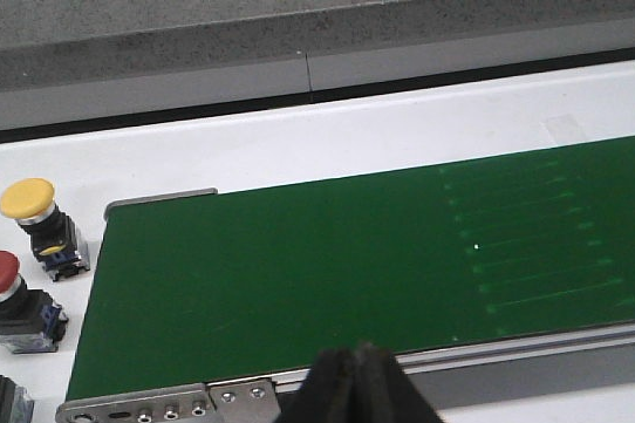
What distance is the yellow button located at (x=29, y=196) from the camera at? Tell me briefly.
Somewhere near 40.6 cm.

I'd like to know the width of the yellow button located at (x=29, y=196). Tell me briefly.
The yellow button located at (x=29, y=196): about 3.7 cm.

